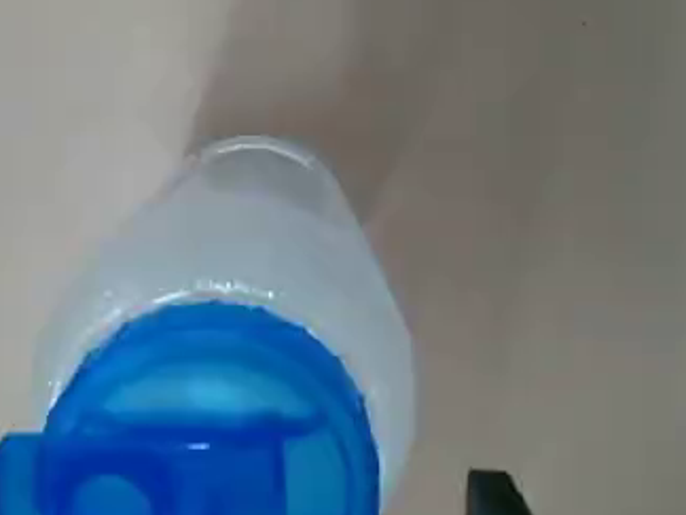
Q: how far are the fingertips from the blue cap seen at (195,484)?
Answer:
22mm in a straight line.
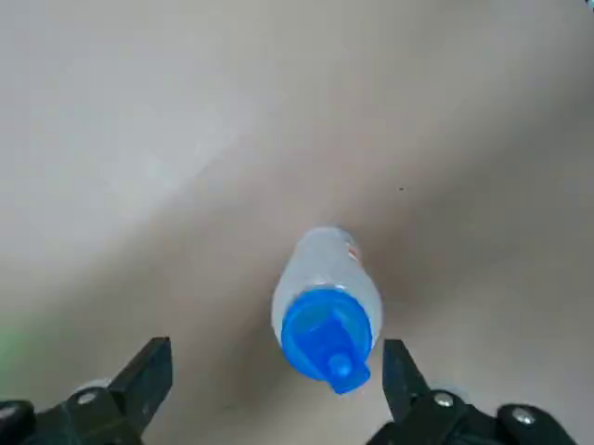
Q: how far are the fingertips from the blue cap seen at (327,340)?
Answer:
68mm in a straight line.
